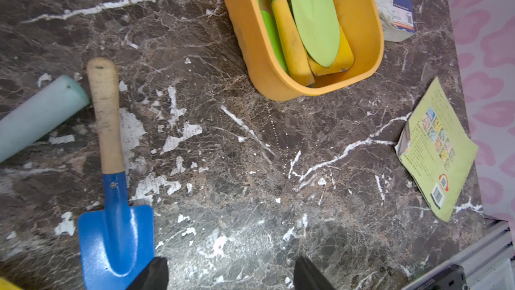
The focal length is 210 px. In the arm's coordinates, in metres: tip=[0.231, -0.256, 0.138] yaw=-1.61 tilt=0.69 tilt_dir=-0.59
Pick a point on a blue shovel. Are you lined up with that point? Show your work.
Blue shovel: pixel (112, 191)
Where the gripper would land if it went straight down: (181, 217)
Offset right in the image ≈ -0.062 m
Offset up in the image ≈ 0.028 m
Image right, in the arm's axes = (cos(yaw), sin(yaw)) = (cos(-1.61), sin(-1.61)) = (-0.039, -0.999)
Image up, in the arm's axes = (-sin(yaw), cos(yaw)) = (0.999, -0.039)
Move = offset right · image right + offset up · image up = -0.062 · (-0.039, -0.999) + 0.028 · (0.999, -0.039) = (0.030, 0.061) m
Target = tip + move = (0.231, -0.256) + (0.030, 0.061) = (0.261, -0.195) m
Distance to move = √(0.030² + 0.061²) = 0.068 m
Lined up (within 0.02 m)? 0.068 ≥ 0.02, so no
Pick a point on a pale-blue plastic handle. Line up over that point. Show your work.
Pale-blue plastic handle: pixel (16, 131)
Where the gripper would land if it went straight down: (181, 217)
Offset right in the image ≈ -0.125 m
Offset up in the image ≈ 0.071 m
Image right, in the arm's axes = (cos(yaw), sin(yaw)) = (cos(-1.61), sin(-1.61)) = (-0.039, -0.999)
Image up, in the arm's axes = (-sin(yaw), cos(yaw)) = (0.999, -0.039)
Move = offset right · image right + offset up · image up = -0.125 · (-0.039, -0.999) + 0.071 · (0.999, -0.039) = (0.076, 0.122) m
Target = tip + move = (0.231, -0.256) + (0.076, 0.122) = (0.307, -0.134) m
Distance to move = √(0.076² + 0.122²) = 0.144 m
Already lined up (within 0.02 m)? 0.144 ≥ 0.02, so no
